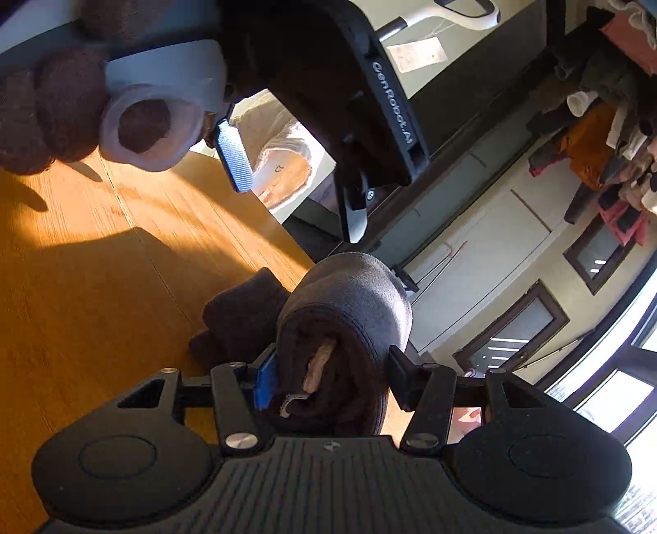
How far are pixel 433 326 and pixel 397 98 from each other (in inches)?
96.81

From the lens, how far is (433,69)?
81.9cm

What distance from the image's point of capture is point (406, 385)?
0.099 m

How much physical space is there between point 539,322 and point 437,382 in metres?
2.549

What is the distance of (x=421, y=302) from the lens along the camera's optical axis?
240.5 centimetres

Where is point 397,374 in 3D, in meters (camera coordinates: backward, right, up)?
(-0.109, 0.024, -0.035)

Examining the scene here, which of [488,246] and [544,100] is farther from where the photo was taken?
[488,246]

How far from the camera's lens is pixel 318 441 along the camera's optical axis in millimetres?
56

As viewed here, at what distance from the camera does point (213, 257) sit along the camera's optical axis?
0.837ft

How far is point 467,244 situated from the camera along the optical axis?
229.5 cm

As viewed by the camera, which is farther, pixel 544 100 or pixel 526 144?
pixel 526 144

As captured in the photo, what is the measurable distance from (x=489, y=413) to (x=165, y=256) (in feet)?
0.722

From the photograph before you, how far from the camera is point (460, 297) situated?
7.531 feet

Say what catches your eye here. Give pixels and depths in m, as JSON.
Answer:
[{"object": "wooden table", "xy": [103, 288], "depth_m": 0.140}, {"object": "dark rolled garment", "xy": [345, 312], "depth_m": 0.121}]

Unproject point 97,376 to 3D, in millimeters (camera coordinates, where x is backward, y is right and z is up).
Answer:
(-106, -109, -45)

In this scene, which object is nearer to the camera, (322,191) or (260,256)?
(260,256)

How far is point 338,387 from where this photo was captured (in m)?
0.124

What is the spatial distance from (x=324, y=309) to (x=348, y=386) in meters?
0.035
